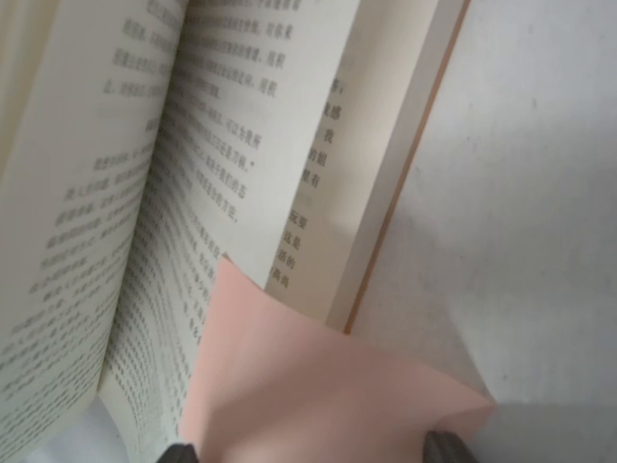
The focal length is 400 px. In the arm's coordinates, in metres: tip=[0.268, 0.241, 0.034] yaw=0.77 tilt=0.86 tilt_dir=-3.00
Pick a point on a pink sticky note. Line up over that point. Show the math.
Pink sticky note: at (315, 397)
Spot straight below the gripper: (268, 448)
Gap right in the image ≈ 0.012 m
Gap up in the image ≈ 0.014 m
Image right, in the arm's axes = (cos(yaw), sin(yaw)) = (cos(0.77), sin(0.77)) = (0.718, 0.696)
Image up, in the arm's axes = (-sin(yaw), cos(yaw)) = (-0.696, 0.718)
Move = gap right × image right + gap up × image up = 0.012 × (0.718, 0.696) + 0.014 × (-0.696, 0.718) = (-0.001, 0.018) m
Goal = tip + move = (0.268, 0.241) + (-0.001, 0.018) = (0.267, 0.259) m
Distance to move = √((-0.001)² + 0.018²) = 0.018 m
Lined up before the move (within 0.02 m)? 0.018 < 0.02, so yes
